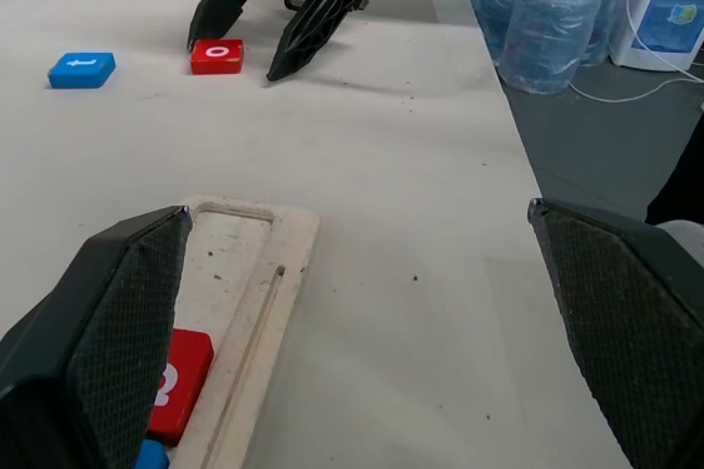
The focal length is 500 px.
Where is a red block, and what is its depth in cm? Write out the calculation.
Position in the image: (184, 375)
Edge pixels: (166, 442), (196, 331)
Span in pixels = sqrt((196 - 166)**2 + (442 - 331)**2) = 115 px
Real span ~ 3.2 cm
Distance = focal length * real span / span in pixels = 500 * 3.2 / 115 = 13.9 cm
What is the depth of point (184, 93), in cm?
29.2
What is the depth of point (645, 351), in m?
0.068
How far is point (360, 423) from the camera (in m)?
0.143
